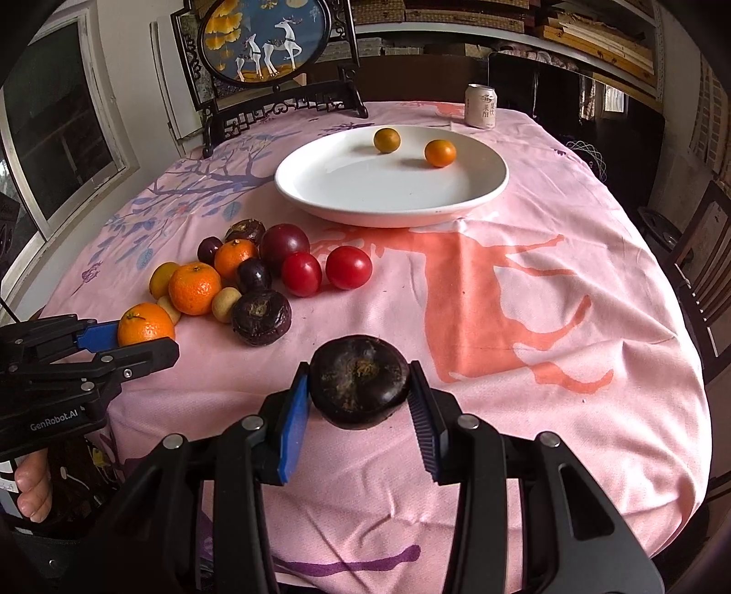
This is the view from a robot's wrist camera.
Operator: How wide is the dark wrinkled fruit from the gripper's point of view in millimeters?
Robot: 39 mm
Operator: Which is further off, the dark wrinkled fruit or the white oval plate?
Robot: the white oval plate
